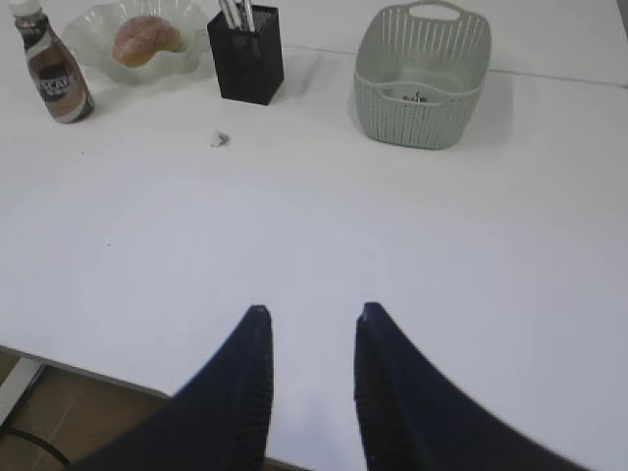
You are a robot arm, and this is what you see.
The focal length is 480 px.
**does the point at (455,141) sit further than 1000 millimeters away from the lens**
no

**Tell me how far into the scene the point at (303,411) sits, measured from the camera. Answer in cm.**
I'd say 38.9 centimeters.

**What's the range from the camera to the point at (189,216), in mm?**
Maybe 533 millimeters.

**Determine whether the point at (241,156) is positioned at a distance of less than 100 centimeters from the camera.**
yes

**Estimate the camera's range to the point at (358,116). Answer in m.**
0.612 meters.

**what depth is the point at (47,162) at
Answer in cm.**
The camera is 60.0 centimeters from the point at (47,162).

